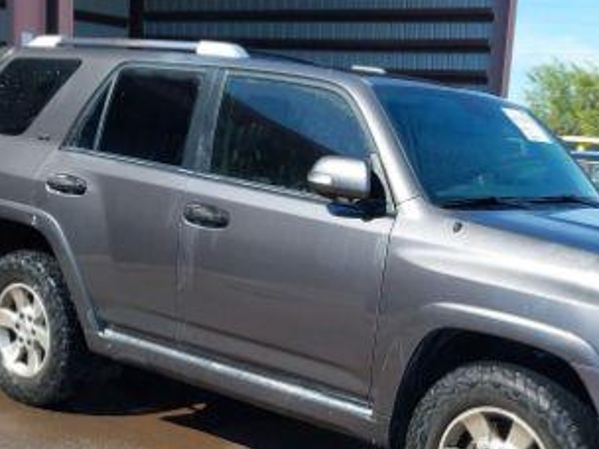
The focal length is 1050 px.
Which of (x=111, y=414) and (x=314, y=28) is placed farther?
(x=314, y=28)

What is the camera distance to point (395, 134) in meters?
4.33

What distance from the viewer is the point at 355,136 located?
443 centimetres

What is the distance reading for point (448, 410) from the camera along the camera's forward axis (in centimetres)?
388

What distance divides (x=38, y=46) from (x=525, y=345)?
3529 millimetres

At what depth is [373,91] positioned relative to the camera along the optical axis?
4.50 meters

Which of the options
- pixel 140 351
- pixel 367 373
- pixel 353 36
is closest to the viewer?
pixel 367 373

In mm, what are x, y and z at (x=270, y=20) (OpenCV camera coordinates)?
(-531, -4007, 21463)

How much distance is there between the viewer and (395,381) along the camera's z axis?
404 cm

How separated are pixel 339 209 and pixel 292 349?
63cm

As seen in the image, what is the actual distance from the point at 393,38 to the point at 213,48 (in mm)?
14183

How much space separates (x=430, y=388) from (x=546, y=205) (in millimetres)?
1037

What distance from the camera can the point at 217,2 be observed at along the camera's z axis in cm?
2283

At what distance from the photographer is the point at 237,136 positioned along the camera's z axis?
483 cm

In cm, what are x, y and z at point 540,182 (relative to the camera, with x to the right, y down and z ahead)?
(110, -20, 474)

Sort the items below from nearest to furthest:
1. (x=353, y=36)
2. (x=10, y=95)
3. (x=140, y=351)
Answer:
(x=140, y=351)
(x=10, y=95)
(x=353, y=36)

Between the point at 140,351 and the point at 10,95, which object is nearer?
the point at 140,351

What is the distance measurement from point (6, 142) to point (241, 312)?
198 cm

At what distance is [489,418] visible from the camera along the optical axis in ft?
12.6

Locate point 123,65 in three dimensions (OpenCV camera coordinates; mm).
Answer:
(-870, -783, 5473)

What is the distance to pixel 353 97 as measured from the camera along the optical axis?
4495mm

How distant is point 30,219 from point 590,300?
10.2 ft

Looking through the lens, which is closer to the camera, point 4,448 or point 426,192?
point 426,192
